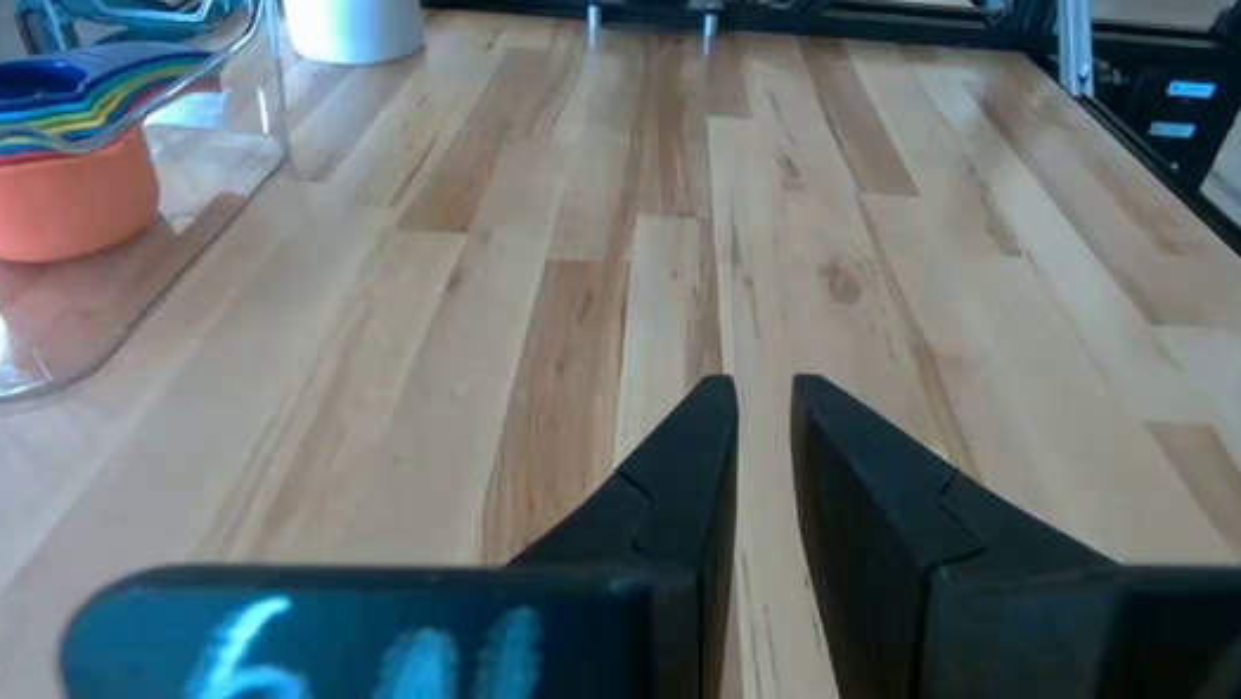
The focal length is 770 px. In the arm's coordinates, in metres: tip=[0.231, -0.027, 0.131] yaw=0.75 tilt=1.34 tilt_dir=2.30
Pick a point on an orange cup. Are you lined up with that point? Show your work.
Orange cup: pixel (36, 212)
Where the gripper would land, going straight down: below the image
Gap right in the image ≈ -0.297 m
Gap up in the image ≈ 0.215 m
Image right, in the arm's axes = (cos(yaw), sin(yaw)) = (cos(0.75), sin(0.75)) = (0.732, 0.682)
Image up, in the arm's axes = (-sin(yaw), cos(yaw)) = (-0.682, 0.732)
Move = gap right × image right + gap up × image up = -0.297 × (0.732, 0.682) + 0.215 × (-0.682, 0.732) = (-0.364, -0.045) m
Goal = tip + move = (0.231, -0.027) + (-0.364, -0.045) = (-0.133, -0.072) m
Distance to move = √((-0.364)² + (-0.045)²) = 0.367 m
Lined up (within 0.02 m)? 0.367 ≥ 0.02, so no
